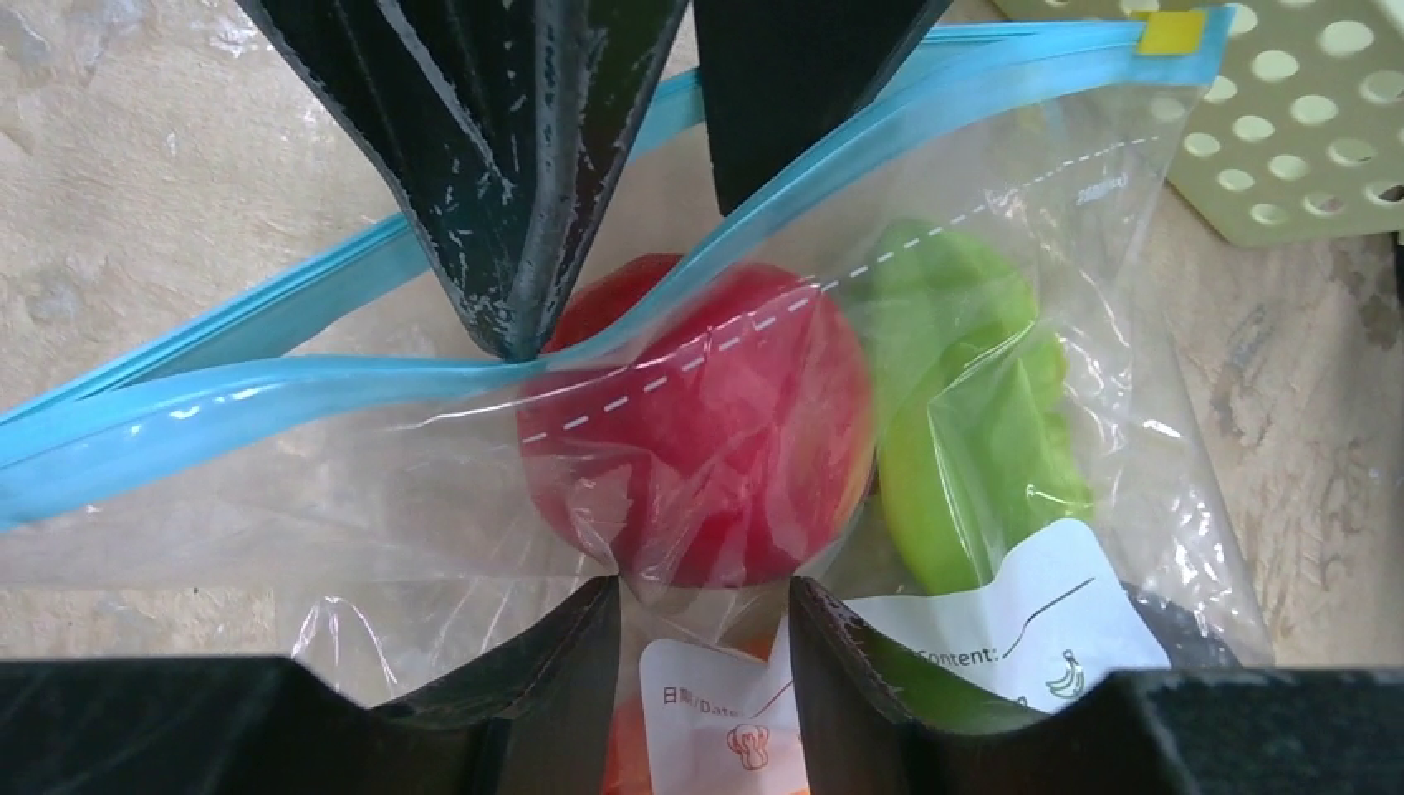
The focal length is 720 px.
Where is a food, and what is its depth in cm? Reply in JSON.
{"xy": [699, 448], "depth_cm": 12.3}
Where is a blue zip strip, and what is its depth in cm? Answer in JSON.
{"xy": [120, 439], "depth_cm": 8.5}
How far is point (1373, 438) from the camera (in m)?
0.25
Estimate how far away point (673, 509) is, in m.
0.13
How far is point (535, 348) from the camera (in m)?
0.10
